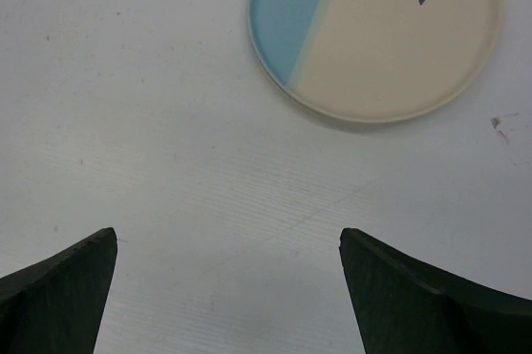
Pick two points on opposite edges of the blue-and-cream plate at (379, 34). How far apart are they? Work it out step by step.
Real span ~ 21.3 cm
Opposite edges: (250, 35), (498, 35)
Span in pixels = 498 - 250 = 248 px
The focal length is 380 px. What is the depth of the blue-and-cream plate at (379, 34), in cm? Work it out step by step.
Depth = focal length * real span / span in pixels = 380 * 21.3 / 248 = 32.6 cm
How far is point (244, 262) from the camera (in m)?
0.317
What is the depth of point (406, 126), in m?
0.323
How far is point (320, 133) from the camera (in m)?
0.328
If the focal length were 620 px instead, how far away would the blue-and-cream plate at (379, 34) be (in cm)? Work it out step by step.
Depth = focal length * real span / span in pixels = 620 * 21.3 / 248 = 53.2 cm
